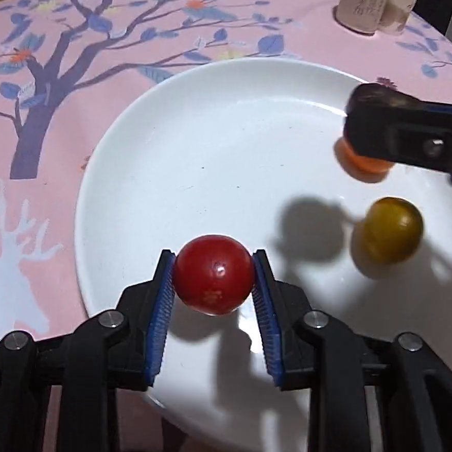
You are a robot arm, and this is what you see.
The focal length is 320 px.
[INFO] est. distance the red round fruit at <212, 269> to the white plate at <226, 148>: 12 centimeters.
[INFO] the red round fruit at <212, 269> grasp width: 3 centimeters.
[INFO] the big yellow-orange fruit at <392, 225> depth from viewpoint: 14 centimeters.
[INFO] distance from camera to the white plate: 21 centimeters.
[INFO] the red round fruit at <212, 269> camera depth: 10 centimeters.
